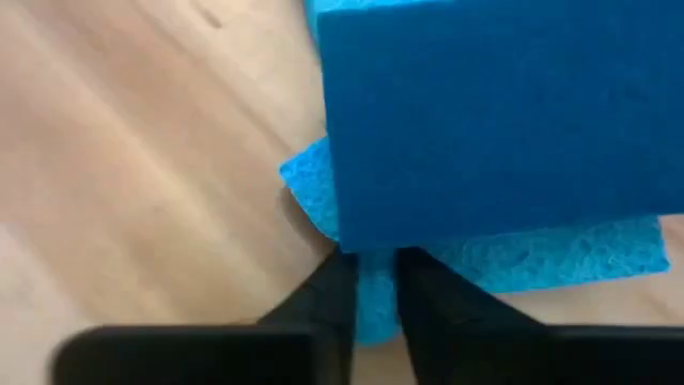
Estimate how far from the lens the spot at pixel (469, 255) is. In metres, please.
0.103 m
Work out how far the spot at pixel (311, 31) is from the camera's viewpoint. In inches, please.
4.7 in
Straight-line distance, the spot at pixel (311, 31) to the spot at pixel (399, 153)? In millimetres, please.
65 mm
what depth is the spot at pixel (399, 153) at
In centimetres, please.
8.0 cm
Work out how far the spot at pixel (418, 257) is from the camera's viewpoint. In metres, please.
0.090 m
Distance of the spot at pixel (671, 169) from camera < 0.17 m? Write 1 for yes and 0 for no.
1
